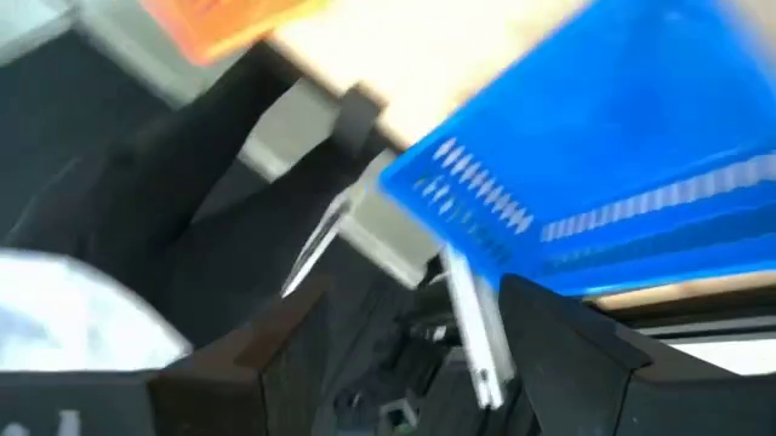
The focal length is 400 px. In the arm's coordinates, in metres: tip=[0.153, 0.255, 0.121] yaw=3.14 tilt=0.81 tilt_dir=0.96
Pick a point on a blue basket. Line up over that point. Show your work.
Blue basket: at (591, 179)
Spot straight below the gripper: (564, 48)
Error right in the image ≈ 0.039 m
Error up in the image ≈ -0.065 m
Image right, in the arm's axes = (cos(yaw), sin(yaw)) = (cos(3.14), sin(3.14)) = (-1.000, 0.002)
Image up, in the arm's axes = (-sin(yaw), cos(yaw)) = (-0.002, -1.000)
Move = error right × image right + error up × image up = 0.039 × (-1.000, 0.002) + (-0.065) × (-0.002, -1.000) = (-0.039, 0.065) m
Goal = tip + move = (0.153, 0.255) + (-0.039, 0.065) = (0.114, 0.320) m
Length of the move = √((-0.039)² + 0.065²) = 0.076 m
Lined up before the move (within 0.02 m)? 0.076 ≥ 0.02, so no
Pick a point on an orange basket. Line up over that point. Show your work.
Orange basket: at (214, 26)
Spot straight below the gripper: (564, 48)
Error right in the image ≈ -0.169 m
Error up in the image ≈ -0.016 m, ignoring height (the point only appears above the landing spot because of the viewpoint)
Image right, in the arm's axes = (cos(yaw), sin(yaw)) = (cos(3.14), sin(3.14)) = (-1.000, 0.002)
Image up, in the arm's axes = (-sin(yaw), cos(yaw)) = (-0.002, -1.000)
Move = error right × image right + error up × image up = -0.169 × (-1.000, 0.002) + (-0.016) × (-0.002, -1.000) = (0.169, 0.016) m
Goal = tip + move = (0.153, 0.255) + (0.169, 0.016) = (0.322, 0.271) m
Length of the move = √(0.169² + 0.016²) = 0.170 m
Lined up before the move (within 0.02 m)? 0.170 ≥ 0.02, so no
